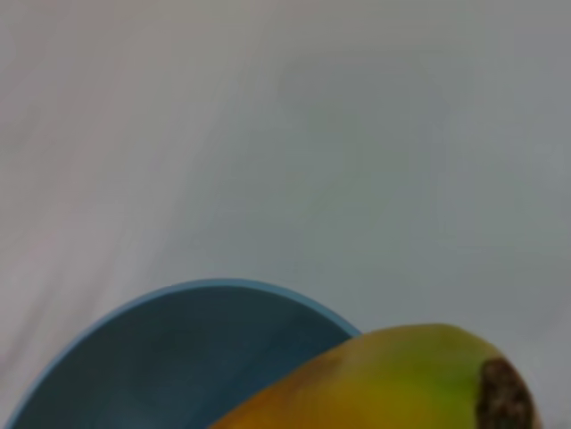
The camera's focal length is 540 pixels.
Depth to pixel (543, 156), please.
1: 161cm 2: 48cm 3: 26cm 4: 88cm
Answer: 3
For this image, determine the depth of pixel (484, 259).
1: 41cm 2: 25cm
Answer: 2
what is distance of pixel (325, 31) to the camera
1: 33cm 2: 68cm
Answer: 1
